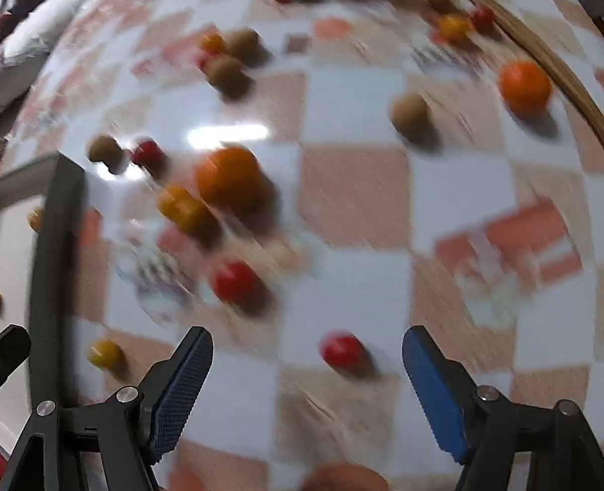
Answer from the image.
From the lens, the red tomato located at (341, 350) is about 14.0cm away.
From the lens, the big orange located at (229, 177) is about 15.5cm away.
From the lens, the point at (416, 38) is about 18.7cm away.
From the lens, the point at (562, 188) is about 14.6cm away.
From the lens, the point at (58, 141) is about 24.5cm away.
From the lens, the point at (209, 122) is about 20.2cm away.
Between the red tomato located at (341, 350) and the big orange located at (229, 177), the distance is 10.3cm.
